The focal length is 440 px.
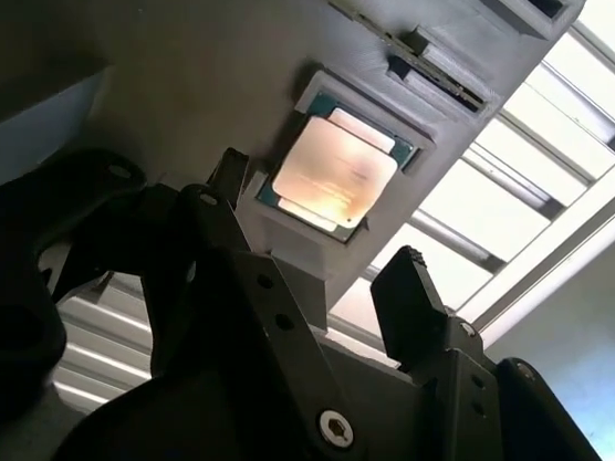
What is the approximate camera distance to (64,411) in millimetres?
59

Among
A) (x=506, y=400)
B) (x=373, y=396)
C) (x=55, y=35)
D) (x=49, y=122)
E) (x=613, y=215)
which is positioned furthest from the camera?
(x=613, y=215)

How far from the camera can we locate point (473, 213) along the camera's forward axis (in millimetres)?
215

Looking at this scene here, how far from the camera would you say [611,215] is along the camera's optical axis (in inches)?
8.48

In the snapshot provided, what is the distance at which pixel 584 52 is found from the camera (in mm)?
177

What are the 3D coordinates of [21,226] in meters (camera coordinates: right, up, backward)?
(-0.048, 0.001, -0.073)

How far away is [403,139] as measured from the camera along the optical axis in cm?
17.6

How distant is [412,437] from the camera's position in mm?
77

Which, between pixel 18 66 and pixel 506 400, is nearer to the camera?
pixel 506 400

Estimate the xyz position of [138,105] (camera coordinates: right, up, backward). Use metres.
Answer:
(-0.069, 0.051, -0.177)

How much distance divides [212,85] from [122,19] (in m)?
0.039

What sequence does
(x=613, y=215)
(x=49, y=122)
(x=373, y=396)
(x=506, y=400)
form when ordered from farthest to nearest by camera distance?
(x=613, y=215)
(x=49, y=122)
(x=506, y=400)
(x=373, y=396)

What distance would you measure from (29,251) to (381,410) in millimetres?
66

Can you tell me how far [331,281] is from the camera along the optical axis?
0.226 metres

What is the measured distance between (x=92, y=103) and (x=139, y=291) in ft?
0.350

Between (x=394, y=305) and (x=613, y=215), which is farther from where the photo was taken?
(x=613, y=215)

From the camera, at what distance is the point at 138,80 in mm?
172

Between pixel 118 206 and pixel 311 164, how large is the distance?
9.3cm

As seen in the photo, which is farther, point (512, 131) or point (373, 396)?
point (512, 131)

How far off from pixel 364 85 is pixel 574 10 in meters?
0.073

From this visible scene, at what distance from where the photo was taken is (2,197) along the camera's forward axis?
7.7 centimetres

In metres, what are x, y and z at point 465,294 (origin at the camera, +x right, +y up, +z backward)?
(0.087, -0.036, -0.242)

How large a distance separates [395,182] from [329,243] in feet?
0.133
